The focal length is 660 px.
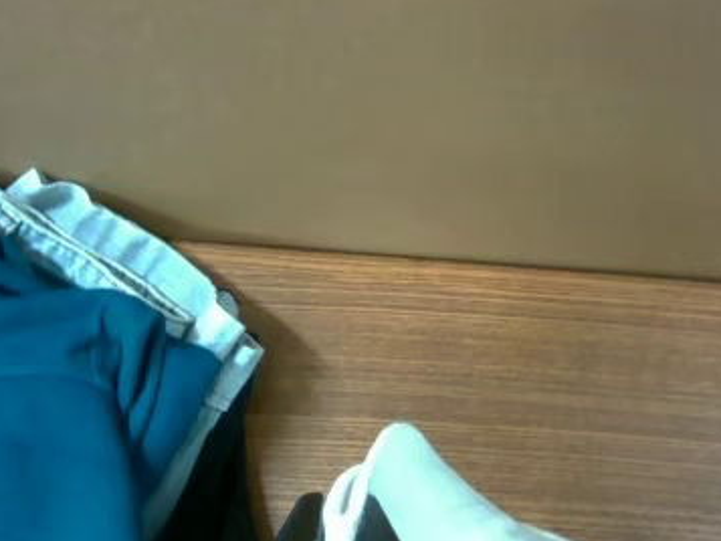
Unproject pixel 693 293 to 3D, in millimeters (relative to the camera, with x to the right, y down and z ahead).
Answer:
(199, 14, 396)

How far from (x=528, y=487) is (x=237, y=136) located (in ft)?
0.769

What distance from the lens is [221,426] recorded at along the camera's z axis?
0.330m

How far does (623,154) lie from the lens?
291 millimetres

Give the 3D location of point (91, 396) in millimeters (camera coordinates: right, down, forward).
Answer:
(-111, 52, 265)

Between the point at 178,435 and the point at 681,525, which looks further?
the point at 681,525

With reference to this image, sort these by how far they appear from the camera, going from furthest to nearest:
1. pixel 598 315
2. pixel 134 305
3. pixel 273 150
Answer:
pixel 598 315, pixel 273 150, pixel 134 305

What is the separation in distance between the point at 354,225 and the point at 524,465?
161 mm

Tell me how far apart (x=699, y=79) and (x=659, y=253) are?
14.8 cm

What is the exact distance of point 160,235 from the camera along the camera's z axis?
40.6 centimetres

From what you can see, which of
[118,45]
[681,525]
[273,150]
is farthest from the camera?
[681,525]

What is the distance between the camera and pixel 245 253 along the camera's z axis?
408mm

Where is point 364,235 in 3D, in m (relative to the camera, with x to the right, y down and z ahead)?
(0.002, -0.020, 0.382)

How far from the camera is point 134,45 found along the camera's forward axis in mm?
252

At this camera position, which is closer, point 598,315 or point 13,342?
point 13,342

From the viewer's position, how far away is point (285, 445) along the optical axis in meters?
0.358

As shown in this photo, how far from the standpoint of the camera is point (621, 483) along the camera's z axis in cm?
34.8

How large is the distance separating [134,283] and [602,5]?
25.9 centimetres

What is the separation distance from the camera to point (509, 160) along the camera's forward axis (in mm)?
302

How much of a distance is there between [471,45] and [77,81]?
0.163m

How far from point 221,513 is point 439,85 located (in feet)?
0.743

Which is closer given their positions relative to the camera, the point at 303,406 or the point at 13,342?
the point at 13,342

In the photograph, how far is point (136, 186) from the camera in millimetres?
353
